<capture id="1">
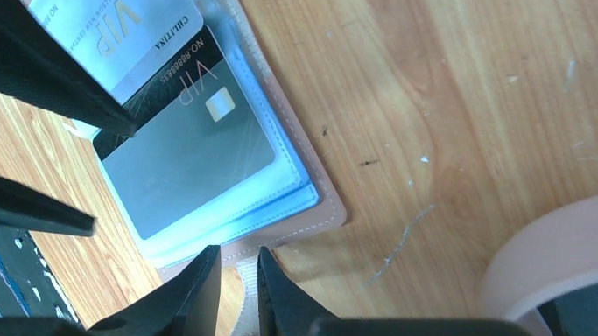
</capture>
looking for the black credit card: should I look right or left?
left
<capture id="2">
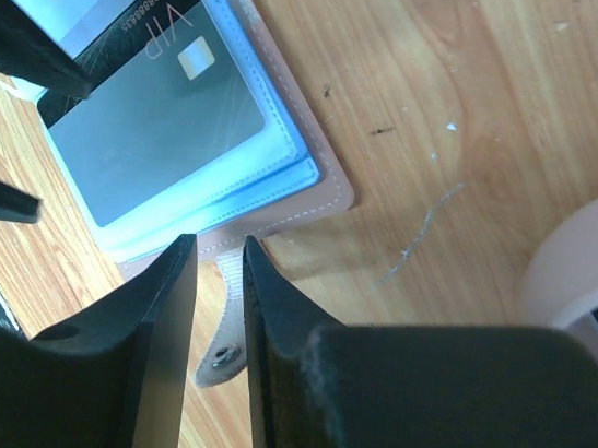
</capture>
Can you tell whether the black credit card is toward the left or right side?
left
